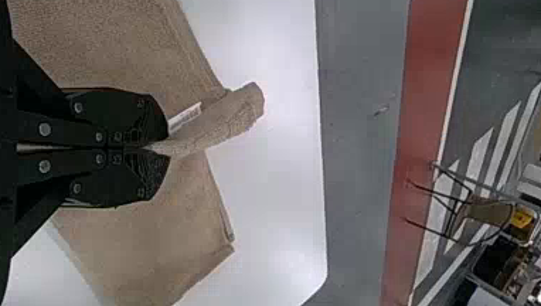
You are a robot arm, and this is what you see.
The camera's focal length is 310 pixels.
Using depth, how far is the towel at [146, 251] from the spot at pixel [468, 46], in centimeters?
318.9 centimeters
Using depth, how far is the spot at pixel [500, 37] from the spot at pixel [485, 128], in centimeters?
127.7 centimeters
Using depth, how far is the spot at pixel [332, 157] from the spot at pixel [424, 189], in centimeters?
171.3 centimeters
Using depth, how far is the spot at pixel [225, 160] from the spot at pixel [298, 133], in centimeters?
12.8 centimeters
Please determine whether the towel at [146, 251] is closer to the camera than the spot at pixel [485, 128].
Yes
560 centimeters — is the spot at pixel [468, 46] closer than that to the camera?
Yes
